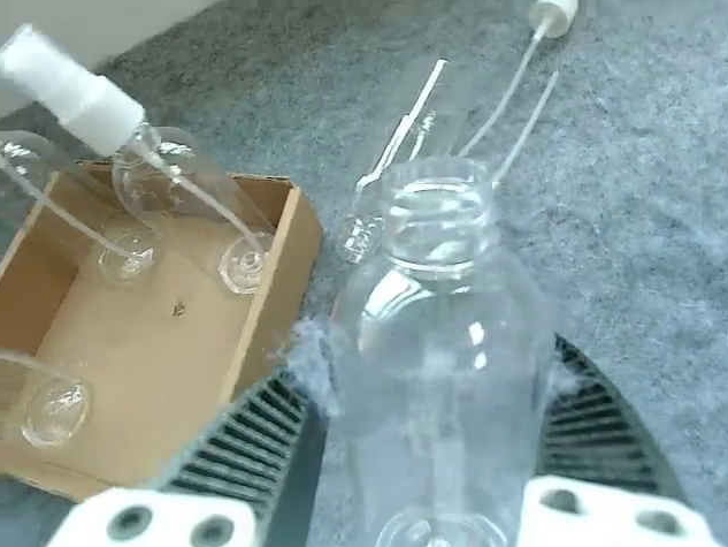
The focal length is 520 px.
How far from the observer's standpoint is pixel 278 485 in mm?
89

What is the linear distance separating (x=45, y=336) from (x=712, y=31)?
40.0 cm

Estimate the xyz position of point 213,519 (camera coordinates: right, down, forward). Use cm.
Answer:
(-2.2, 3.6, 7.6)

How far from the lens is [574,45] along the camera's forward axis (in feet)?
0.970

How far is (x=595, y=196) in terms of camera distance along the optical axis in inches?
9.91

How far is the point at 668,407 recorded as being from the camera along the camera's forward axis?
0.205 metres

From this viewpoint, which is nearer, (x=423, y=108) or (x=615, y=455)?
(x=615, y=455)

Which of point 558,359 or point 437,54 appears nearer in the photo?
point 558,359

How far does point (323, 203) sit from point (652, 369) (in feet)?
0.582

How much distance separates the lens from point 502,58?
0.304 metres

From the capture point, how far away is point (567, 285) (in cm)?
23.6

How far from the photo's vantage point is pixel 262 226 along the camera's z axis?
0.251 m

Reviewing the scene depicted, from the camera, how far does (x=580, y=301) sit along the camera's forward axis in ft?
0.760

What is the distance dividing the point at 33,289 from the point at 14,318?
0.71 inches

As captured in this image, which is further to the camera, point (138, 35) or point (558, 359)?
point (138, 35)

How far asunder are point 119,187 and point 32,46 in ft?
0.181

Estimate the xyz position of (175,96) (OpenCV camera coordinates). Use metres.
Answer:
(-0.130, -0.122, 0.359)
